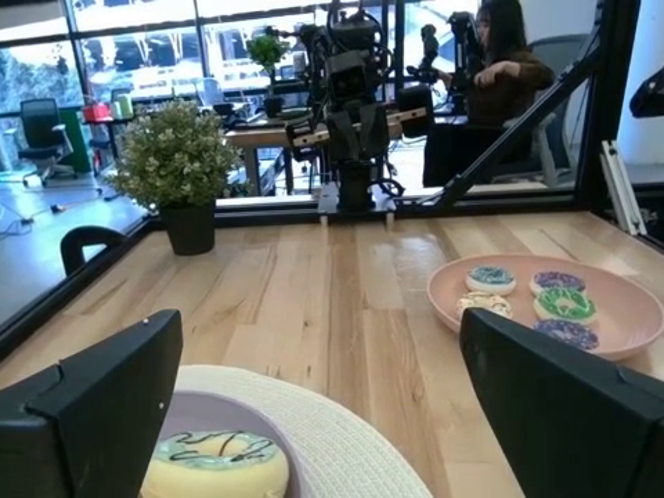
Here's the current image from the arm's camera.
how far from the green mini donut at (562, 303) are the gripper tips right now
Options: 380 millimeters | 174 millimeters
Answer: 380 millimeters
Would you say the pink plate at (630, 325) is left or right of the gripper?
Options: left | right
Answer: right
How far to go forward till I'm level with the pink plate at (630, 325)?
Options: 240 millimeters | 460 millimeters
Answer: 240 millimeters
